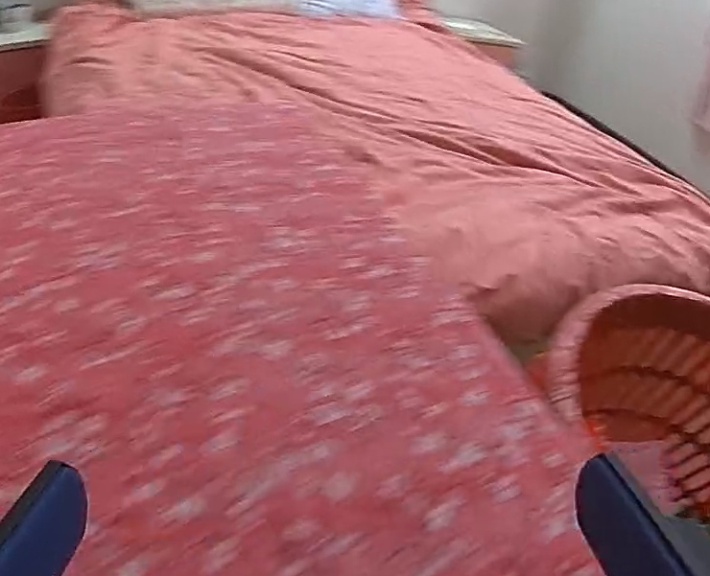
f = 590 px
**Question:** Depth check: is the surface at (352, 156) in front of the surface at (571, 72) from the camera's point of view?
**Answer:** yep

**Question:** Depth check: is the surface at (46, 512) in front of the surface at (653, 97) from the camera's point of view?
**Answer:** yep

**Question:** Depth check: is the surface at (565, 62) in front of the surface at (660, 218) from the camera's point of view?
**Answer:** nope

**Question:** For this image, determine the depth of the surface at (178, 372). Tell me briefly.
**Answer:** Depth: 28.8 cm.

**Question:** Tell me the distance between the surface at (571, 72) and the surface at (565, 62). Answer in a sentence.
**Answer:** I get 8.1 cm.

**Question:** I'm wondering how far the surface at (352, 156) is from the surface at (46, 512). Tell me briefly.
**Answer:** ~108.0 cm

